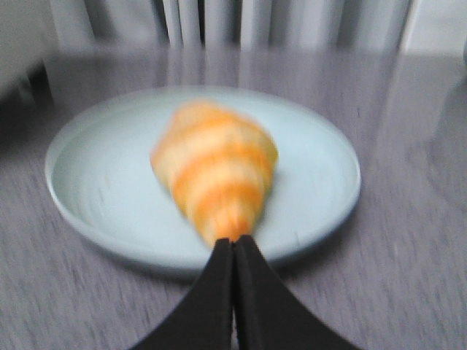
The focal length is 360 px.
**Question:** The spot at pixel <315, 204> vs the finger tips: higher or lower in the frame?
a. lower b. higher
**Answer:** b

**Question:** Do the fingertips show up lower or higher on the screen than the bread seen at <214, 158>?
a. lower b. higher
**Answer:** a

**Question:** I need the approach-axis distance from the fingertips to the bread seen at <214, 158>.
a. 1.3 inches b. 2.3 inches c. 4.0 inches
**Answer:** c

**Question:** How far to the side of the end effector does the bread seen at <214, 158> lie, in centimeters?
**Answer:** 1.2 centimeters left

